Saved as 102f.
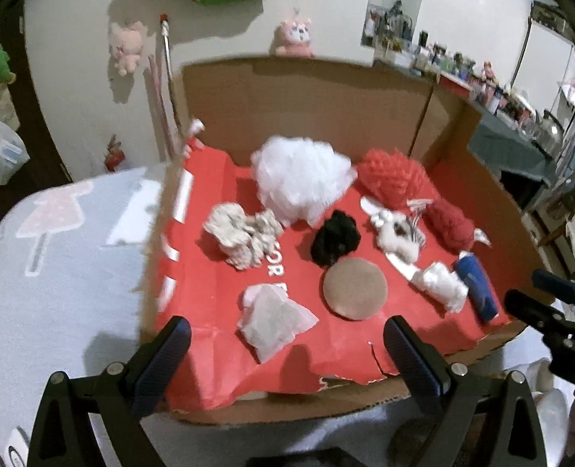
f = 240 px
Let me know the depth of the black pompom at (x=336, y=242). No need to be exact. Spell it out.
nineteen centimetres
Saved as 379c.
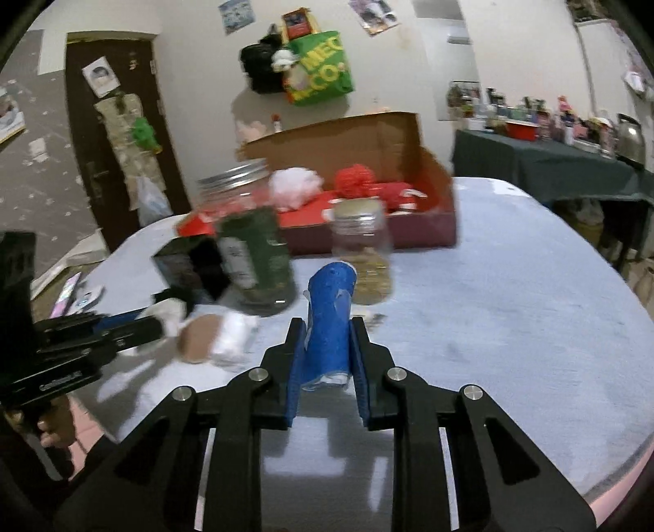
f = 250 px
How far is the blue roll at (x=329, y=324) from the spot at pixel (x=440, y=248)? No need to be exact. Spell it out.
eighteen centimetres
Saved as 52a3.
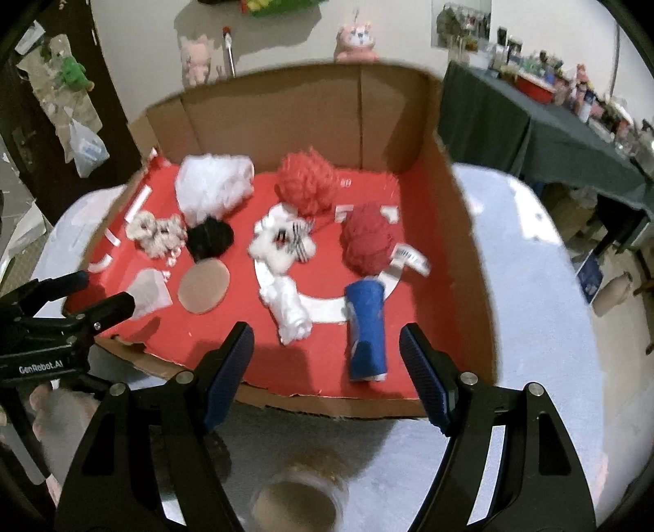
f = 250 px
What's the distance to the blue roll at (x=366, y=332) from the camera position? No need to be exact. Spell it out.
seventeen centimetres
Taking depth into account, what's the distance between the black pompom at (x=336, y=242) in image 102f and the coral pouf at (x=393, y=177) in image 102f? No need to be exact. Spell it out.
eleven centimetres
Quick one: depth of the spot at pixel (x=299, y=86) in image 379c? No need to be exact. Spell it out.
one hundred two centimetres
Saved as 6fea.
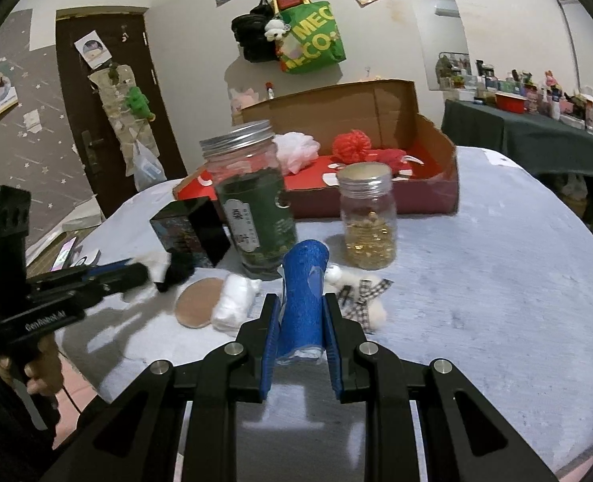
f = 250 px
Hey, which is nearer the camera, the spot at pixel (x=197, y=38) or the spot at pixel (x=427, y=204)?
the spot at pixel (x=427, y=204)
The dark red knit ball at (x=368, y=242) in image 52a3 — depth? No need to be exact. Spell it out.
twenty centimetres
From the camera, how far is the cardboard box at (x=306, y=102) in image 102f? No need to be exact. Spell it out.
twenty-three centimetres
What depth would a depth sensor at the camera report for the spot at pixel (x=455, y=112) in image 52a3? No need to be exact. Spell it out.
eighty-four centimetres
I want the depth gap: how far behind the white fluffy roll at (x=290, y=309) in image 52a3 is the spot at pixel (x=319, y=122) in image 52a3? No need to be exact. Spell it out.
eight centimetres
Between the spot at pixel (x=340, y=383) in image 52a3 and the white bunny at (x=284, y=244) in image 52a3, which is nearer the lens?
the spot at pixel (x=340, y=383) in image 52a3
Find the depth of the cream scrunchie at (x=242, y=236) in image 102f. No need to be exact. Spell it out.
seventeen centimetres
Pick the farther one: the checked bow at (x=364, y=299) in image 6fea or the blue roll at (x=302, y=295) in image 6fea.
the checked bow
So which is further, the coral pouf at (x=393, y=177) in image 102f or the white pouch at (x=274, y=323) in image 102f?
the coral pouf
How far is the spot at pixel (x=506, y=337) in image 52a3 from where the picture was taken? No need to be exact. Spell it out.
seventeen centimetres
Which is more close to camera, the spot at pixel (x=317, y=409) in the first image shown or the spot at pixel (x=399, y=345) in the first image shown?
the spot at pixel (x=399, y=345) in the first image shown
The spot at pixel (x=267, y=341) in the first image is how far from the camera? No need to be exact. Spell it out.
fifteen centimetres
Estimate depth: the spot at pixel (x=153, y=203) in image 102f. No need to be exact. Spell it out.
twenty-four centimetres
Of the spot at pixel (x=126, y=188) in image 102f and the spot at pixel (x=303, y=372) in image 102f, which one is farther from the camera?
the spot at pixel (x=126, y=188) in image 102f
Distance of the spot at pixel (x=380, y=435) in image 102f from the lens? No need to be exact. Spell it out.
twelve centimetres
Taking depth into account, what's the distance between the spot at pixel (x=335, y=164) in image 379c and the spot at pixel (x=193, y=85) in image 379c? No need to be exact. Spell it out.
one hundred fifty-one centimetres
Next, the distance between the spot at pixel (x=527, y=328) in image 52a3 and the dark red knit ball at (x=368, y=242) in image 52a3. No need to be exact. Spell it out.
seventeen centimetres
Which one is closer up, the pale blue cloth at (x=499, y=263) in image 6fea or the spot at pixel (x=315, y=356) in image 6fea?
the spot at pixel (x=315, y=356) in image 6fea
